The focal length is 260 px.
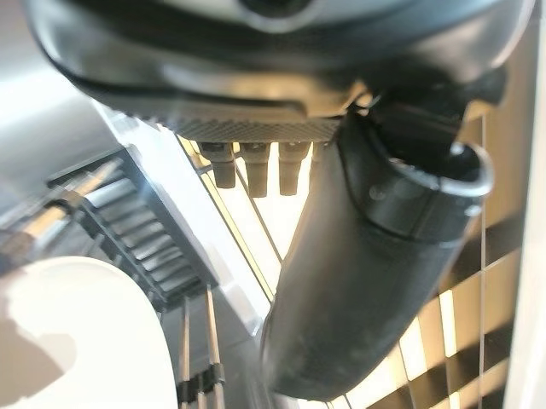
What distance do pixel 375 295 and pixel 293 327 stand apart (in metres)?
0.028

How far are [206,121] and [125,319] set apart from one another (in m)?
0.204

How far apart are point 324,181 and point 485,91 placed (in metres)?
0.034

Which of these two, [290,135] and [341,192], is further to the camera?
[290,135]

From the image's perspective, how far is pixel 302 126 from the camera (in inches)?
2.71

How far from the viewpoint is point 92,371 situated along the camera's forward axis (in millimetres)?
193

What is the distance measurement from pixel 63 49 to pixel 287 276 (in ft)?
0.221

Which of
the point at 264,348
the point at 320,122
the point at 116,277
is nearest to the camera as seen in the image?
the point at 320,122

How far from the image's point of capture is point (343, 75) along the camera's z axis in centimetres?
4.7

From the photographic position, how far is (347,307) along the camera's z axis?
0.063 m

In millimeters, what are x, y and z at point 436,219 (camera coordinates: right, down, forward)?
(28, 1, 49)

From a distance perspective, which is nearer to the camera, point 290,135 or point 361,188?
point 361,188

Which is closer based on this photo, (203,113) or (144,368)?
(203,113)

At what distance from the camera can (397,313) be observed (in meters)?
0.061

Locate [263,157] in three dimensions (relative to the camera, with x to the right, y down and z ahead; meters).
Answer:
(-0.011, -0.028, 0.125)

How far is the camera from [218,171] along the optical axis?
130mm

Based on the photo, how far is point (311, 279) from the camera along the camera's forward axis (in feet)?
0.216

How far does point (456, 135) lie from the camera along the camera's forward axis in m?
0.049

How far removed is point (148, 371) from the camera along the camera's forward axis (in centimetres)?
21.8

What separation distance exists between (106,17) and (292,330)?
0.080 meters

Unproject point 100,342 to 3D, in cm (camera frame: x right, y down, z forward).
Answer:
(-14.2, 9.7, 20.1)

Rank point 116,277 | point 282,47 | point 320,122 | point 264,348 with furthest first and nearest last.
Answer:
point 116,277 → point 264,348 → point 320,122 → point 282,47

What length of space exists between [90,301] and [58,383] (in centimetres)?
5.2
